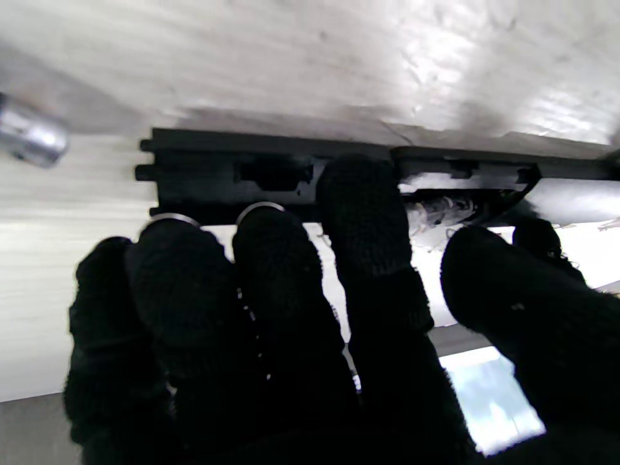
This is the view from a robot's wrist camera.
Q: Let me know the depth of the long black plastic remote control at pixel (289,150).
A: 0.081 meters
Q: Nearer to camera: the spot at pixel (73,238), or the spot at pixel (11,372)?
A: The spot at pixel (73,238)
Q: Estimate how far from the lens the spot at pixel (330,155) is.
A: 0.085 meters
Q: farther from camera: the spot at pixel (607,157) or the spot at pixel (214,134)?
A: The spot at pixel (607,157)
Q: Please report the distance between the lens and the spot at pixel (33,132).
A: 0.064 meters
